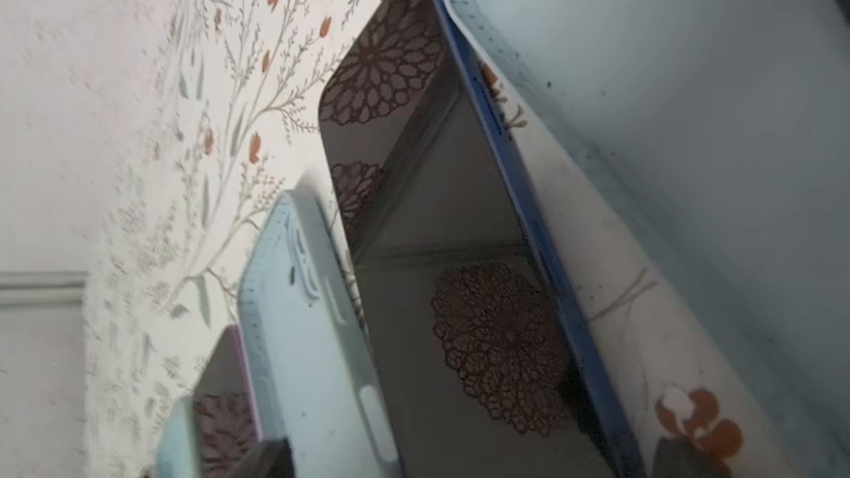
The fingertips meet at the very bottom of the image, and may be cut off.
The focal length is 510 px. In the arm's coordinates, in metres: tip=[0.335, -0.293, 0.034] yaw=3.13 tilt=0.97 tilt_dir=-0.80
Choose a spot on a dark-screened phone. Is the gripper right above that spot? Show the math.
Dark-screened phone: at (466, 292)
Where the gripper would land: (549, 439)
Gap right in the picture ≈ -0.026 m
Gap up in the picture ≈ 0.028 m
Picture right, in the arm's axes = (cos(yaw), sin(yaw)) = (cos(3.13), sin(3.13)) = (-1.000, 0.012)
Picture up, in the arm's axes = (-sin(yaw), cos(yaw)) = (-0.012, -1.000)
Move = gap right * picture right + gap up * picture up = -0.026 * (-1.000, 0.012) + 0.028 * (-0.012, -1.000) = (0.026, -0.028) m
Goal = tip + move = (0.335, -0.293) + (0.026, -0.028) = (0.361, -0.321) m
Length of the move = sqrt(0.026^2 + (-0.028)^2) = 0.038 m
Lined up (within 0.02 m)? 0.038 >= 0.02, so no
